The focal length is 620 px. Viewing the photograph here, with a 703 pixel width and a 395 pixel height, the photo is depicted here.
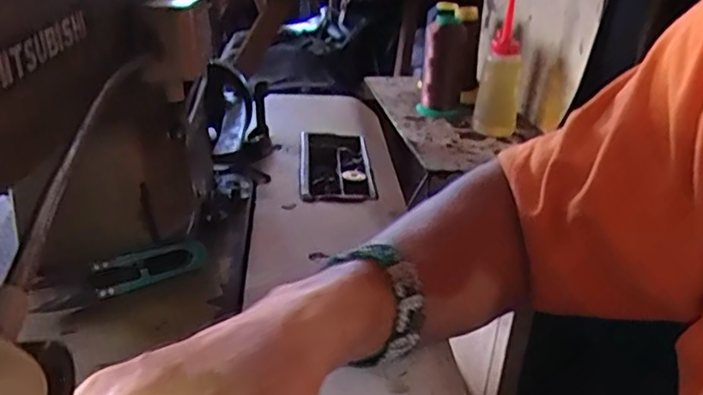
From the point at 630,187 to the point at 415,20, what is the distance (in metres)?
1.530

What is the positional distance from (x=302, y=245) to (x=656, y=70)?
0.250 m

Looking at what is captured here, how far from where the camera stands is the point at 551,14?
732mm

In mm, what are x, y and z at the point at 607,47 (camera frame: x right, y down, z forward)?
(261, -153, 629)

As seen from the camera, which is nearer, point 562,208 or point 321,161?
point 562,208

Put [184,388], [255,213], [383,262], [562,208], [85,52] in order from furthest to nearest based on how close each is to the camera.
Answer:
[255,213]
[562,208]
[383,262]
[85,52]
[184,388]

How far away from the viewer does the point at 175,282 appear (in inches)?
14.98

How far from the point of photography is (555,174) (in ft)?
1.159

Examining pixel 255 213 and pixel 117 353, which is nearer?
pixel 117 353

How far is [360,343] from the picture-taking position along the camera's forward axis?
281 millimetres

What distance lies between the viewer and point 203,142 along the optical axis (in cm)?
51.4

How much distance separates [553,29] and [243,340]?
0.615 meters

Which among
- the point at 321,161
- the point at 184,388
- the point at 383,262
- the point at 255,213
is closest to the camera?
the point at 184,388

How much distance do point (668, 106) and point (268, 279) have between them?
24.7cm

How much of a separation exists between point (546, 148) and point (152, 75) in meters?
0.235

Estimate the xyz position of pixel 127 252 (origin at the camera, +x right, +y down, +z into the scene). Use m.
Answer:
(-0.137, 0.033, 0.374)

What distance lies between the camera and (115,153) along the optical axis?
33.8 cm

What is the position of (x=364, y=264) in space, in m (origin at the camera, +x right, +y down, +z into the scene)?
(0.006, 0.033, 0.302)

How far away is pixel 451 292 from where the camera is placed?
0.330 m

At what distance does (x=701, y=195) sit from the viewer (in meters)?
0.276

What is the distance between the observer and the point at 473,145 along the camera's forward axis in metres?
0.728

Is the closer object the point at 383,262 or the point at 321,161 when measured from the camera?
the point at 383,262

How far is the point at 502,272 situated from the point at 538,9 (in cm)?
50.8
